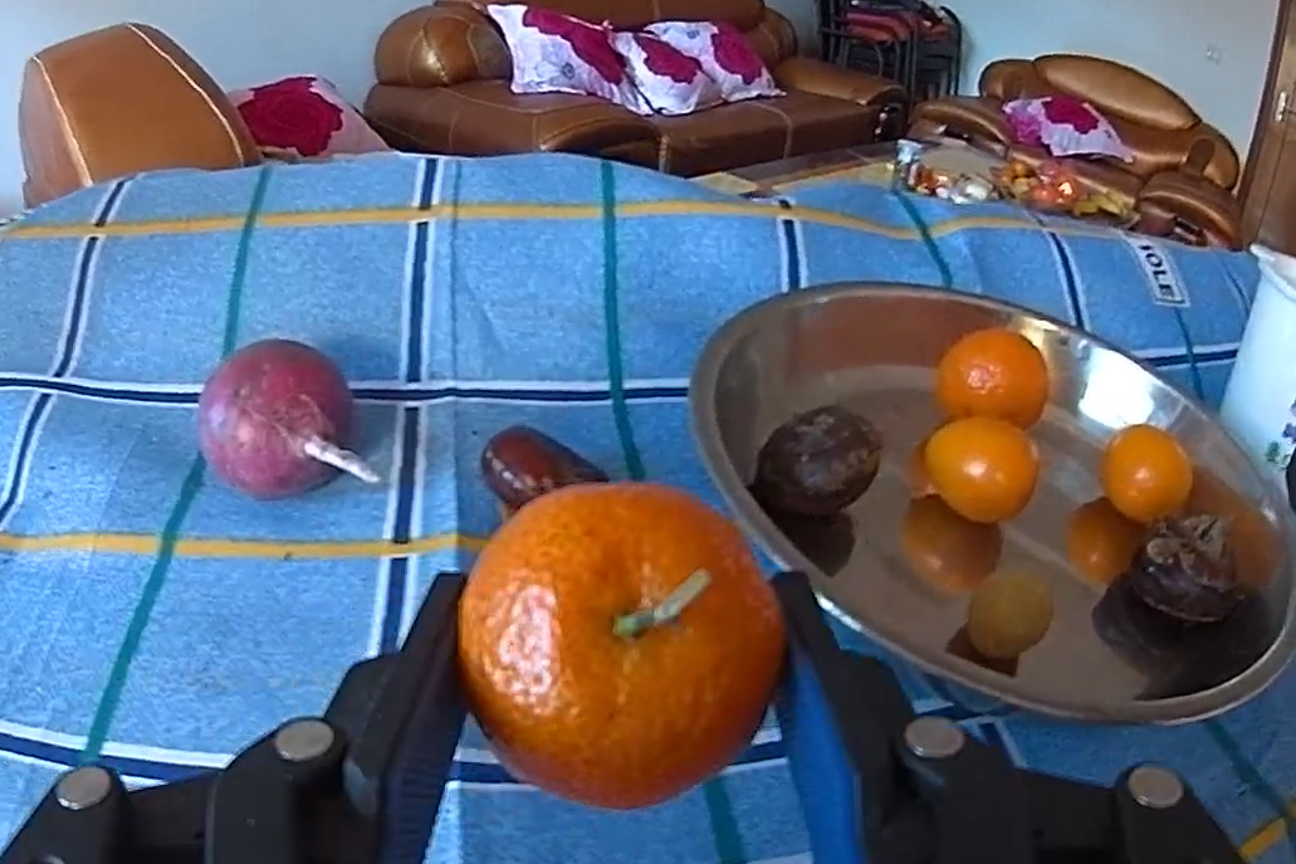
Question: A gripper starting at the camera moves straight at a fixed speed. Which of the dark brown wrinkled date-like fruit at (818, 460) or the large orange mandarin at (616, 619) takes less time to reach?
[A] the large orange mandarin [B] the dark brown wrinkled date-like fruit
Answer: A

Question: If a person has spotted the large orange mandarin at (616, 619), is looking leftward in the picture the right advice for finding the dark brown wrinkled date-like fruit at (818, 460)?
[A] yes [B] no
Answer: B

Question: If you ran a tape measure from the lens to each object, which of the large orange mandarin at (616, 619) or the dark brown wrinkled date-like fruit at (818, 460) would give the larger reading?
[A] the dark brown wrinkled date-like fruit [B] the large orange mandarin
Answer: A

